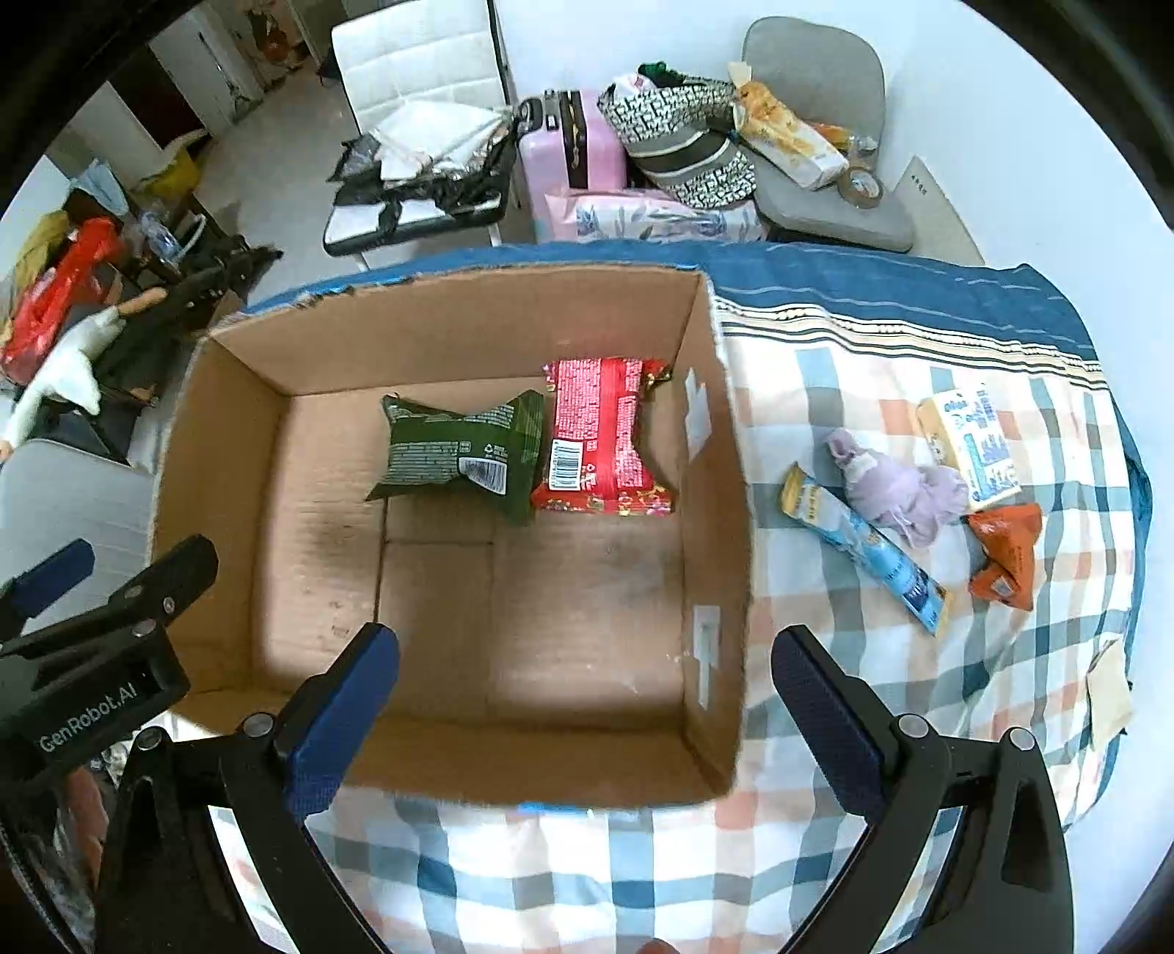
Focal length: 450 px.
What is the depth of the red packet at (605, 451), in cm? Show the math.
True size ≈ 9.6 cm
Edge pixels: (601, 511), (612, 357)
Size in the image = sqrt((612 - 601)^2 + (511 - 357)^2) = 154 px
Depth = focal length * true size / size in the image = 450 * 9.6 / 154 = 28.1 cm
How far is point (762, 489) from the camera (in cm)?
28.1
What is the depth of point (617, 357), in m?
0.28
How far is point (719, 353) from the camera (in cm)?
19.4
